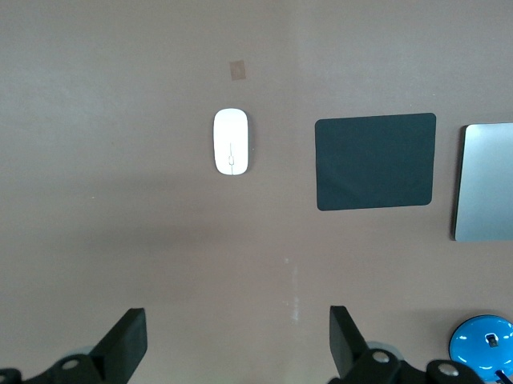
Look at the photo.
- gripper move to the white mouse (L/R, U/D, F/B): 4 cm to the left; 16 cm up; 37 cm forward
